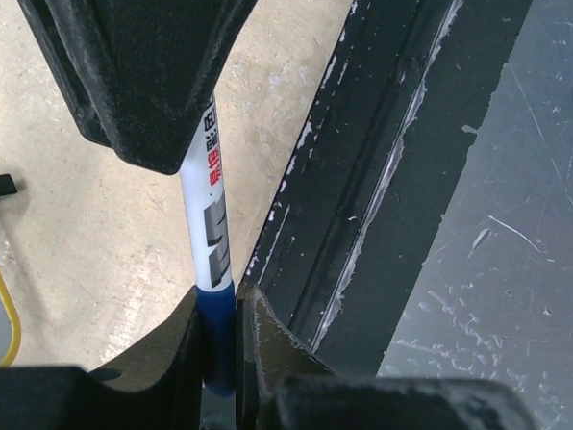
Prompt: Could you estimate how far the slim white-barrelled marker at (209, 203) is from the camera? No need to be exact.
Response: 0.10 metres

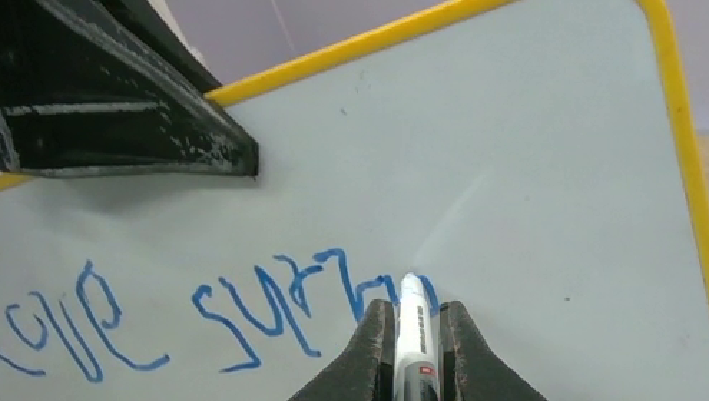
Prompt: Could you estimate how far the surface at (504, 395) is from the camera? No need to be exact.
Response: 0.09 metres

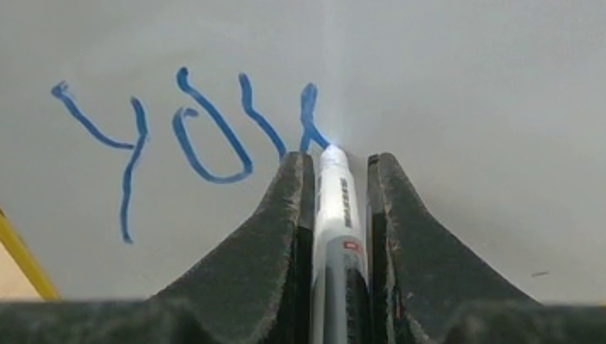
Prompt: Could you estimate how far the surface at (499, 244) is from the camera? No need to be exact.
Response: 0.25 metres

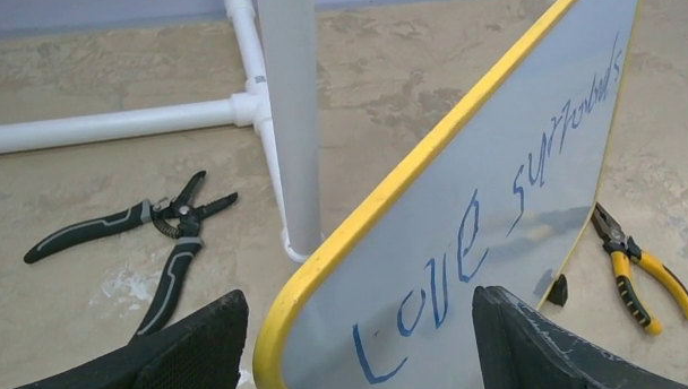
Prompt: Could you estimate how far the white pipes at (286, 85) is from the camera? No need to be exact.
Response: 0.25 metres

